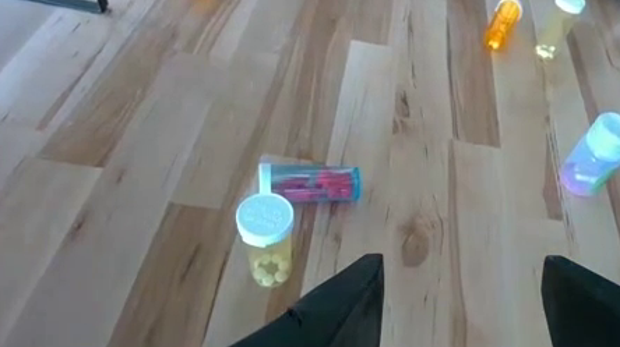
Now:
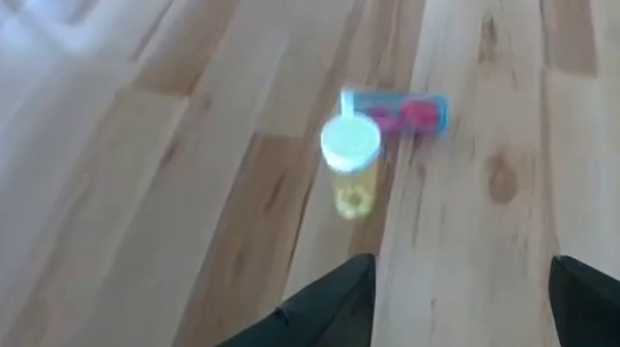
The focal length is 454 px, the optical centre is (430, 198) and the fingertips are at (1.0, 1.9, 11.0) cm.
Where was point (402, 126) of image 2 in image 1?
[319, 196]
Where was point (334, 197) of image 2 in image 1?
[250, 266]
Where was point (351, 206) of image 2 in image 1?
[267, 275]
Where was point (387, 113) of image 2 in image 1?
[304, 184]
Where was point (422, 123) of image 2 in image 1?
[337, 193]
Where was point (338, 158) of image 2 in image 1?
[253, 233]
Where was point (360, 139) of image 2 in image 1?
[275, 214]
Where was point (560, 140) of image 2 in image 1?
[466, 205]
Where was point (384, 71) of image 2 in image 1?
[302, 143]
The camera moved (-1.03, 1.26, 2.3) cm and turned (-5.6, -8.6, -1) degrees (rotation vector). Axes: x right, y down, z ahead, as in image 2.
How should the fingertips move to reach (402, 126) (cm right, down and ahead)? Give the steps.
In image 1: (319, 196)
Lens distortion: small
With the camera's turn undone = (319, 196) rotated by (5.6, 8.6, 1) degrees = (389, 151)
Disparity in y = 151 - 126 = 25 px
Pixels from centre = 151 - 198 = -47 px
Depth = (focal length * move down - pixels from centre * move ahead) / disparity = (454 * 1.26 - (-47) * 2.3) / 25 = (572.04 - (-108.1)) / 25 = 680.14 / 25 = 27.2 cm
Right of the camera = (x - centre x) * depth / focal length = (402 - 430) * 27.2 / 454 = -1.7 cm
Down from the camera = (y - centre y) * depth / focal length = (126 - 198) * 27.2 / 454 = -4.3 cm
Offset = (right, down, depth) - fingertips = (-1.7, -4.3, 27.2) - (1.0, 1.9, 11.0) = (-2.7, -6.2, 16.2) cm
Would closing now pinch that exact spot? no
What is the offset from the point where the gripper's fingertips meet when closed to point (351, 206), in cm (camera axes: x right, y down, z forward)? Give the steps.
In image 1: (267, 275)
Lens distortion: small
With the camera's turn undone = (267, 275) rotated by (5.6, 8.6, 1) degrees = (341, 226)
Disparity in y = 226 - 206 = 20 px
Pixels from centre = 226 - 198 = 28 px
Depth = (focal length * move down - pixels from centre * move ahead) / disparity = (454 * 1.26 - 28 * 2.3) / 20 = (572.04 - 64.4) / 20 = 507.64 / 20 = 25.4 cm
Right of the camera = (x - centre x) * depth / focal length = (351 - 430) * 25.4 / 454 = -4.4 cm
Down from the camera = (y - centre y) * depth / focal length = (206 - 198) * 25.4 / 454 = 0.4 cm
Offset = (right, down, depth) - fingertips = (-4.4, 0.4, 25.4) - (1.0, 1.9, 11.0) = (-5.4, -1.5, 14.4) cm
Would closing now pinch that exact spot? no
